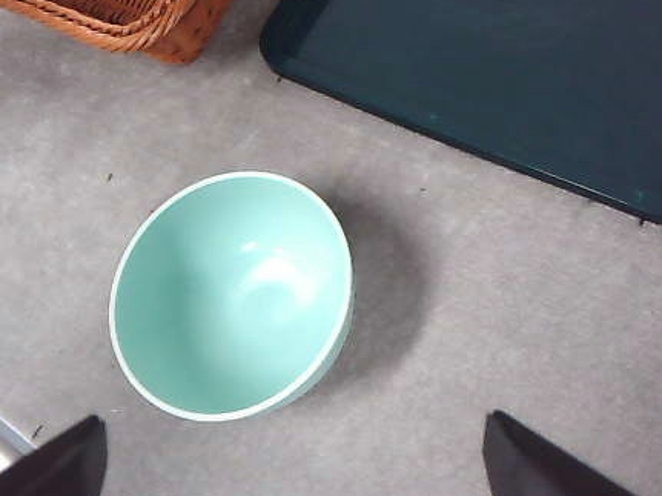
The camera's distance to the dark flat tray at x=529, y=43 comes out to 37.4 cm.
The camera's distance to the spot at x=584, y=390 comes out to 30.7 cm.
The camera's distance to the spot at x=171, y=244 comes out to 34.5 cm.
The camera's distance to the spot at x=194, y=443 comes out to 34.9 cm.
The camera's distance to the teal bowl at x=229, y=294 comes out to 36.3 cm.
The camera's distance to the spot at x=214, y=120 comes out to 42.2 cm.
